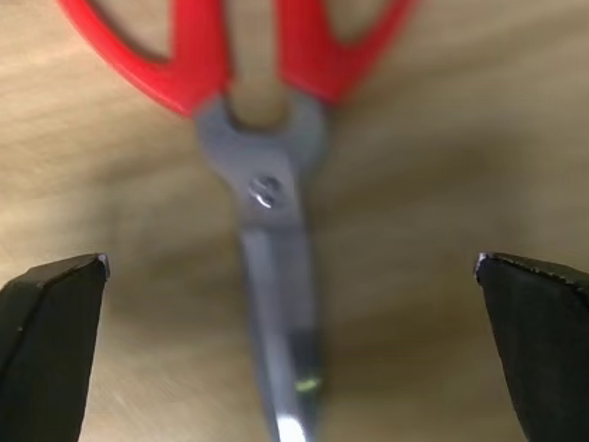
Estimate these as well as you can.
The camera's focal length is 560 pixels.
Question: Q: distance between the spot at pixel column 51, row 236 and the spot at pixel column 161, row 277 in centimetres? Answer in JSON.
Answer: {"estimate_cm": 2.5}

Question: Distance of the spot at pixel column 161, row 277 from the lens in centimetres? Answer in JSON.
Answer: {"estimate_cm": 11.6}

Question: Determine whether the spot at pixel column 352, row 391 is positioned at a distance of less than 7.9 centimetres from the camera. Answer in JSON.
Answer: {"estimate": false}

